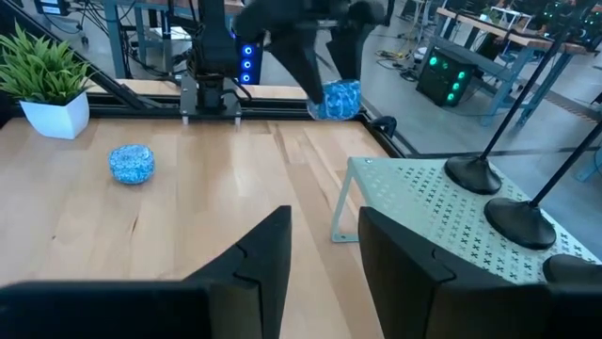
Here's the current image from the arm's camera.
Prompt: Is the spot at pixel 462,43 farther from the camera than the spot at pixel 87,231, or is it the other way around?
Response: It would be the spot at pixel 462,43.

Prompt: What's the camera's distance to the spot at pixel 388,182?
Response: Roughly 35.0cm from the viewpoint.

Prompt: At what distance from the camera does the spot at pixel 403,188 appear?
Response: Depth: 34.4cm.

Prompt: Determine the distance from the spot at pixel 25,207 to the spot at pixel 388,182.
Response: Straight line: 46.7cm.

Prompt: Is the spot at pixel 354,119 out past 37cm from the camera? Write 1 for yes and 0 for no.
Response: 1

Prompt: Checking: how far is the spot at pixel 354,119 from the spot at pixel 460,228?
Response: I get 49.4cm.

